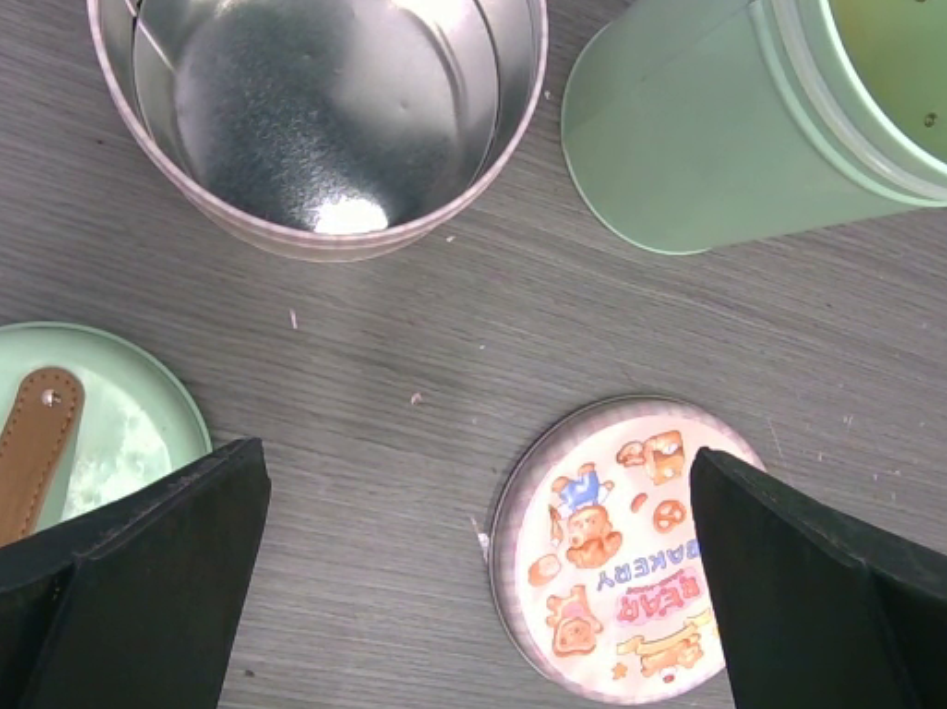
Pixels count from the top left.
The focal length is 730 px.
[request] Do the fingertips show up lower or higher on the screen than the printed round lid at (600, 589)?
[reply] higher
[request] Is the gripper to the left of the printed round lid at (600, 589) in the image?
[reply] yep
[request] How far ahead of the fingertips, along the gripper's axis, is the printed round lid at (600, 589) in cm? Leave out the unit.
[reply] 4.2
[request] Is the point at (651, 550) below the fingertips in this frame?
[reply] yep
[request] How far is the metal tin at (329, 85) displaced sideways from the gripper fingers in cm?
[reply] 5.9 left
